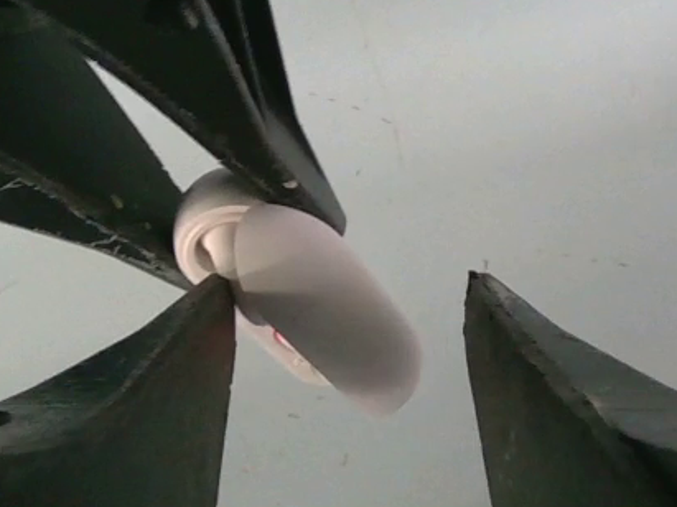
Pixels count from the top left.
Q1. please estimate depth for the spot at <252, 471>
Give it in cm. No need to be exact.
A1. 40 centimetres.

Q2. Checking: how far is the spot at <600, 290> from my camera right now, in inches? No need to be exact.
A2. 16 inches.

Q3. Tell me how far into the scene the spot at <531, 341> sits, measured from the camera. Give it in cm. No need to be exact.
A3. 10 centimetres.

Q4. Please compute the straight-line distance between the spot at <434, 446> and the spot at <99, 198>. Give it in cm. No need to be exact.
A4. 30 centimetres.

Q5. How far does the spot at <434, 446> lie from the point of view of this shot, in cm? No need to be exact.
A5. 40 centimetres.

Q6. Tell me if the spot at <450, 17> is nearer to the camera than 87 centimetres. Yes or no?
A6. Yes.

